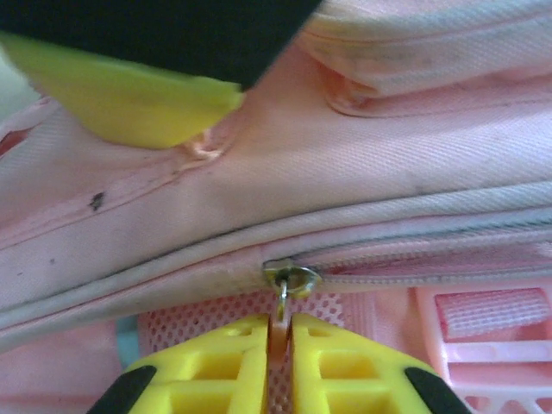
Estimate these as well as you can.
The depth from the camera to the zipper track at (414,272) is 91 mm.
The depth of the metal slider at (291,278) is 92 mm.
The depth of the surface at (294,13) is 49 mm.
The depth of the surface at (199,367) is 71 mm.
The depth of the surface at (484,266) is 90 mm.
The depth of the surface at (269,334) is 84 mm.
